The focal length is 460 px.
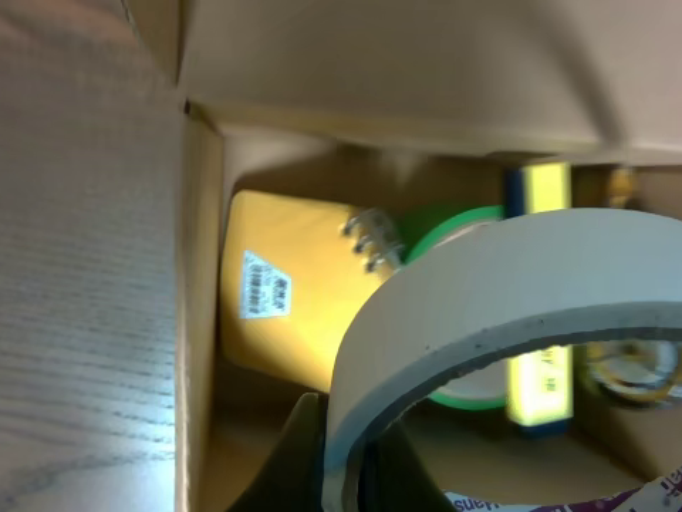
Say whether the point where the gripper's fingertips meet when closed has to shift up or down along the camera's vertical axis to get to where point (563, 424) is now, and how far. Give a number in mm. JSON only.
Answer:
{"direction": "down", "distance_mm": 38}

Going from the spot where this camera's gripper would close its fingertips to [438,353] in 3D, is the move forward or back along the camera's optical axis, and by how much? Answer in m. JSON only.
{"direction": "back", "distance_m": 0.035}

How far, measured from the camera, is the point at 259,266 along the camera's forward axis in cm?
19.4

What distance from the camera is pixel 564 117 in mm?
137

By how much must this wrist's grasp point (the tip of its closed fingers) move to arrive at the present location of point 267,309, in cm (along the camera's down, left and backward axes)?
(-1.2, 3.0, -9.9)

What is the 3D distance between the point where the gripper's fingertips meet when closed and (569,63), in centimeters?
12.0

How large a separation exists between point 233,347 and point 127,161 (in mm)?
94

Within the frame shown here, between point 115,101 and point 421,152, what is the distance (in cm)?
13.9

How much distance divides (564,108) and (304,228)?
0.10 meters

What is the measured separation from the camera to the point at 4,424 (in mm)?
212

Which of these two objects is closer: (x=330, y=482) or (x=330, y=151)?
(x=330, y=482)

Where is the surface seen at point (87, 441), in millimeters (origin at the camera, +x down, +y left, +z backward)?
(90, 123, -221)

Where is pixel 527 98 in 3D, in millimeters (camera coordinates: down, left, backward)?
(-46, -55, -135)

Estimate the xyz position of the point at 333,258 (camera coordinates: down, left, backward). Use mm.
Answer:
(1, 3, -183)

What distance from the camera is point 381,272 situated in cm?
17.6

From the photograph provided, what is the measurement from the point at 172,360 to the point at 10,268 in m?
0.08

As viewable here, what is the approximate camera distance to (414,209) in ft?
0.74

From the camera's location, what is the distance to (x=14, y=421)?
212mm

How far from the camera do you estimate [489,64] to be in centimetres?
13.1

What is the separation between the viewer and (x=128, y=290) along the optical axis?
21.2 cm

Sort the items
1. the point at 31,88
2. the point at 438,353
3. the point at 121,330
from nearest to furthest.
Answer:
the point at 438,353
the point at 31,88
the point at 121,330

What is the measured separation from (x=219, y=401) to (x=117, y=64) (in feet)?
0.51

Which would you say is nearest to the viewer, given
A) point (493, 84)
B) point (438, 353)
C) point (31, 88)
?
point (438, 353)

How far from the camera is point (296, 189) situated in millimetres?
216

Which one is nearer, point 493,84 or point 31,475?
point 493,84

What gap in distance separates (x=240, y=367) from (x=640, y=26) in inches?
7.75

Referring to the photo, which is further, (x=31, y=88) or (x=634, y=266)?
(x=31, y=88)
